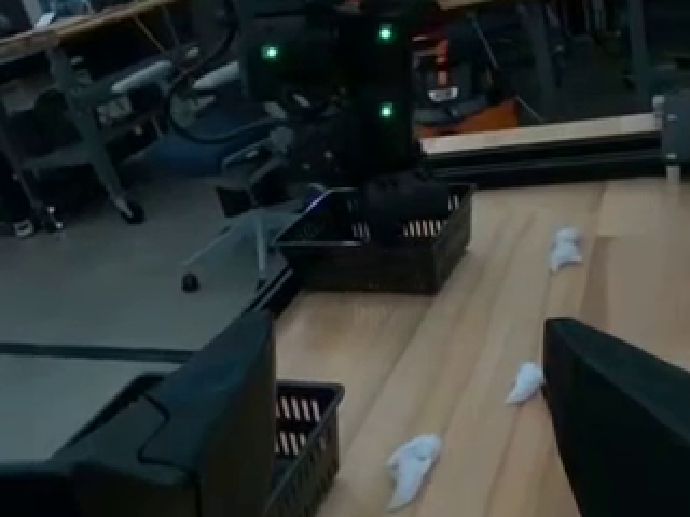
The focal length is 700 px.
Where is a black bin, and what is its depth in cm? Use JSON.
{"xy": [339, 261], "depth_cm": 58.1}
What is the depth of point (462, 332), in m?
0.503
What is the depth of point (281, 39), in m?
0.482
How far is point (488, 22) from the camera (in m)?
3.111
